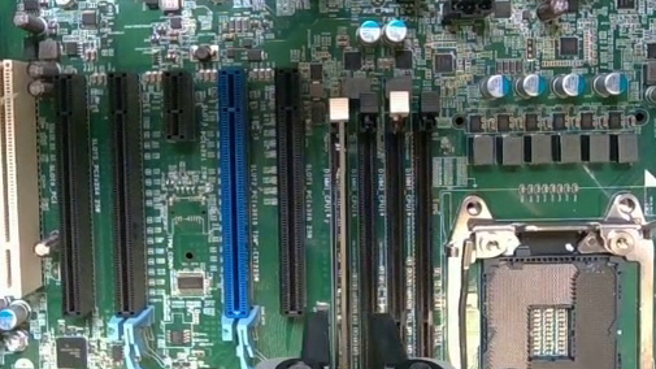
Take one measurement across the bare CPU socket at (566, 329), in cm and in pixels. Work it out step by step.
True span ≈ 5.0 cm
Endpoints: (482, 329), (616, 329)
Span in pixels = 616 - 482 = 134 px
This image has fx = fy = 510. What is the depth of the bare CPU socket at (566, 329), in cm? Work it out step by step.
Distance = focal length * true span / span in pixels = 510 * 5.0 / 134 = 19.0 cm
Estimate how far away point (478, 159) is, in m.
0.18
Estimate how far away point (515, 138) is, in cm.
18.4
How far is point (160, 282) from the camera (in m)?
0.20
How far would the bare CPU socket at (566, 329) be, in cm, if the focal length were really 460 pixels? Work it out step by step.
Distance = focal length * true span / span in pixels = 460 * 5.0 / 134 = 17.2 cm
